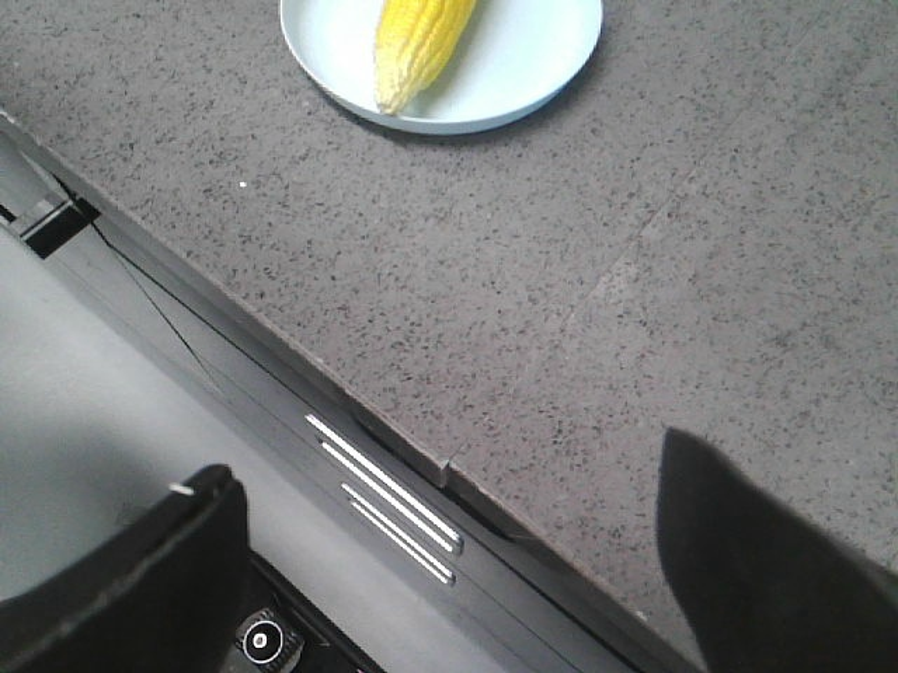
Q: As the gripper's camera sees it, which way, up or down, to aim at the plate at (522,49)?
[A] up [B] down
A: A
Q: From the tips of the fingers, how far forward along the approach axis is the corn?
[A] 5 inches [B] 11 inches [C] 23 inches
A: B
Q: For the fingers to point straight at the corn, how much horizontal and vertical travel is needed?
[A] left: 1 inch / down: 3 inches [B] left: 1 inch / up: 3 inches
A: B
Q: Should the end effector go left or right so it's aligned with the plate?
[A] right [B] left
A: A
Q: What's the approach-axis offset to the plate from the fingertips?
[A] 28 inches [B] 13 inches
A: B
